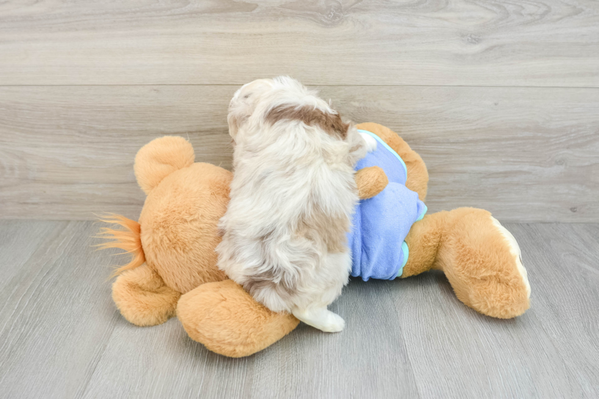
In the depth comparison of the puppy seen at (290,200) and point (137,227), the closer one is the puppy seen at (290,200).
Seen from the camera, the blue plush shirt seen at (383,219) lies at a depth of 24.8 inches.
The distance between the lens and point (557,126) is 30.5 inches.
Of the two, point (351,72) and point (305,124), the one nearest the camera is point (305,124).
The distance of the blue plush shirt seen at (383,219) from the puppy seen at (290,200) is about 5.4 inches.
